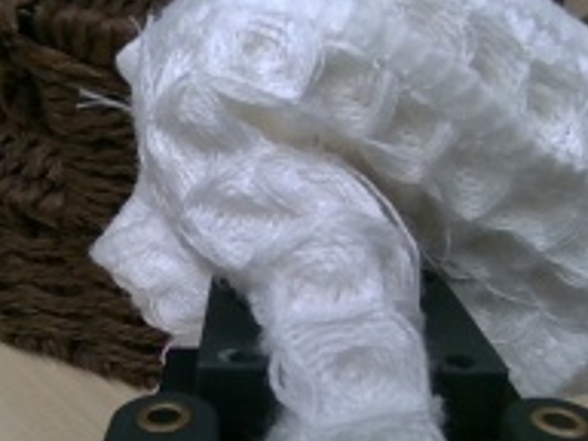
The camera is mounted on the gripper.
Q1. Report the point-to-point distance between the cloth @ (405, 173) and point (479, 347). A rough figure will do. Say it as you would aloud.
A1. two centimetres

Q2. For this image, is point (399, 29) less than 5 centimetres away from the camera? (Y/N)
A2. N

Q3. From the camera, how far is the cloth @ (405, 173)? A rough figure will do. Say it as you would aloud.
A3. eight centimetres

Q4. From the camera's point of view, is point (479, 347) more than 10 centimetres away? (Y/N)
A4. N

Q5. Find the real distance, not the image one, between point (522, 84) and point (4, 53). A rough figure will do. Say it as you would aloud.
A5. nine centimetres

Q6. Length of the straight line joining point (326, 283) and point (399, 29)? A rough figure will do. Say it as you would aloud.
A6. three centimetres

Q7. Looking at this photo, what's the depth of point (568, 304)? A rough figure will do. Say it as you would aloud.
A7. ten centimetres

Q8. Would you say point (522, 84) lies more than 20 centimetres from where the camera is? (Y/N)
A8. N

